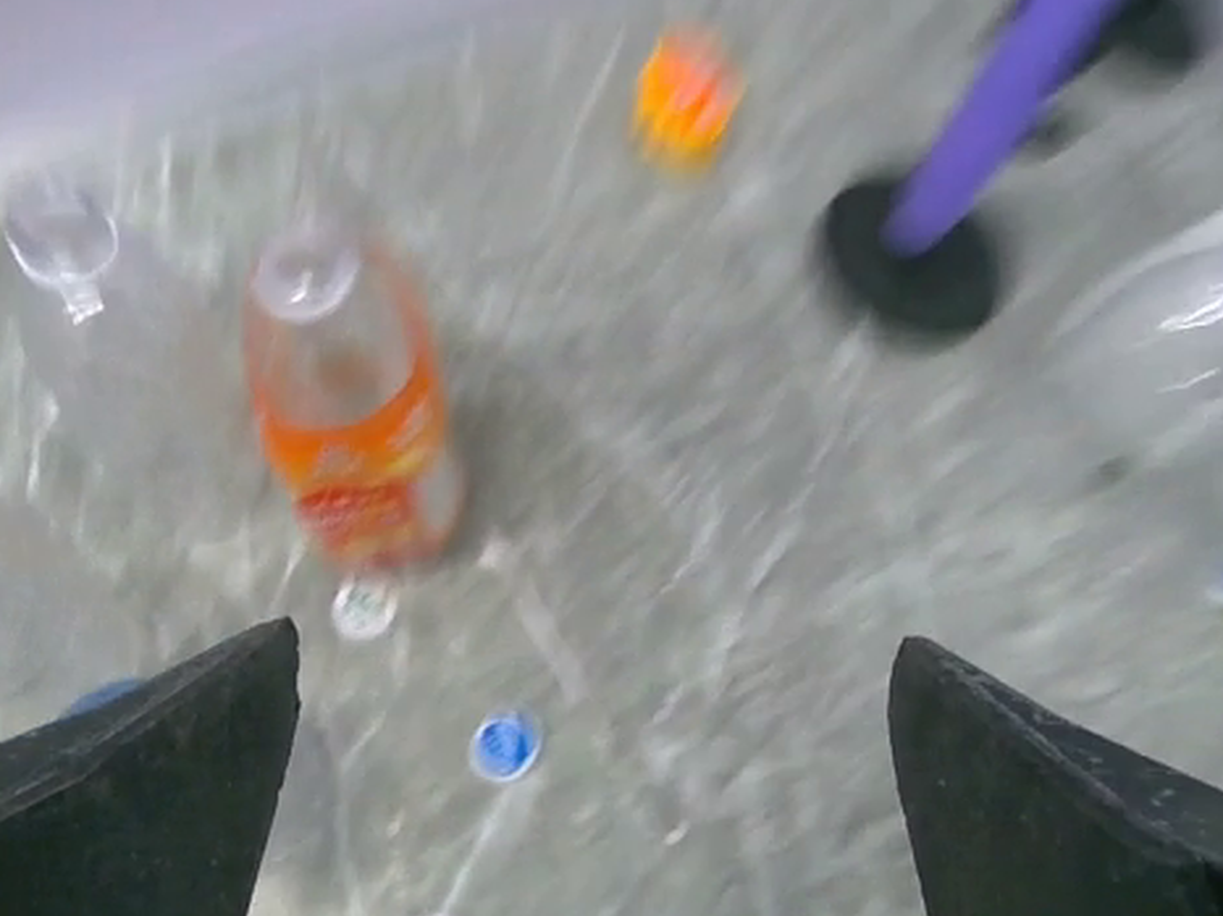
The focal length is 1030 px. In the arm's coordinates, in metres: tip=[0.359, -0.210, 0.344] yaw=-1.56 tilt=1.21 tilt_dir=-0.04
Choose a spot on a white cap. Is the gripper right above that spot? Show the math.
White cap: pixel (363, 607)
Going straight down, the gripper lands at: (518, 802)
Gap right in the picture ≈ -0.079 m
Gap up in the picture ≈ 0.088 m
Picture right, in the arm's axes = (cos(yaw), sin(yaw)) = (cos(-1.56), sin(-1.56)) = (0.011, -1.000)
Picture up, in the arm's axes = (-sin(yaw), cos(yaw)) = (1.000, 0.011)
Move = gap right · picture right + gap up · picture up = -0.079 · (0.011, -1.000) + 0.088 · (1.000, 0.011) = (0.087, 0.080) m
Target = tip + move = (0.359, -0.210) + (0.087, 0.080) = (0.446, -0.130) m
Length of the move = √(0.087² + 0.080²) = 0.118 m
Lined up (within 0.02 m)? 0.118 ≥ 0.02, so no
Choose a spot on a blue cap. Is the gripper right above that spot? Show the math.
Blue cap: pixel (502, 741)
Going straight down, the gripper lands at: (518, 802)
Gap right in the picture ≈ -0.009 m
Gap up in the picture ≈ 0.027 m
Picture right, in the arm's axes = (cos(yaw), sin(yaw)) = (cos(-1.56), sin(-1.56)) = (0.011, -1.000)
Picture up, in the arm's axes = (-sin(yaw), cos(yaw)) = (1.000, 0.011)
Move = gap right · picture right + gap up · picture up = -0.009 · (0.011, -1.000) + 0.027 · (1.000, 0.011) = (0.027, 0.009) m
Target = tip + move = (0.359, -0.210) + (0.027, 0.009) = (0.386, -0.201) m
Length of the move = √(0.027² + 0.009²) = 0.028 m
Lined up (within 0.02 m)? 0.028 ≥ 0.02, so no
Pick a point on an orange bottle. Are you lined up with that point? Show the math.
Orange bottle: pixel (345, 408)
Going straight down, the gripper lands at: (518, 802)
Gap right in the picture ≈ -0.073 m
Gap up in the picture ≈ 0.124 m
Picture right, in the arm's axes = (cos(yaw), sin(yaw)) = (cos(-1.56), sin(-1.56)) = (0.011, -1.000)
Picture up, in the arm's axes = (-sin(yaw), cos(yaw)) = (1.000, 0.011)
Move = gap right · picture right + gap up · picture up = -0.073 · (0.011, -1.000) + 0.124 · (1.000, 0.011) = (0.123, 0.074) m
Target = tip + move = (0.359, -0.210) + (0.123, 0.074) = (0.482, -0.136) m
Length of the move = √(0.123² + 0.074²) = 0.144 m
Lined up (within 0.02 m)? 0.144 ≥ 0.02, so no
